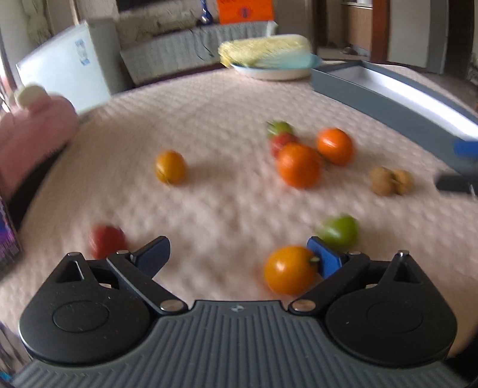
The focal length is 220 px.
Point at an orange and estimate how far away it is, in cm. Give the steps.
Location: (298, 162)
Endpoints: (297, 187), (298, 143)
Size in pixels = √((298 − 297)² + (187 − 143)²) = 44 px
Real size ≈ 4.1 cm
Depth = focal length × real size ÷ size in pixels = 220 × 4.1 ÷ 44 = 20.5 cm
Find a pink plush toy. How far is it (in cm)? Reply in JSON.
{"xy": [55, 128], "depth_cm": 27.2}
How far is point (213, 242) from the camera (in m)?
0.18
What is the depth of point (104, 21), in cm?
116.7
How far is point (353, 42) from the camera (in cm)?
245.0
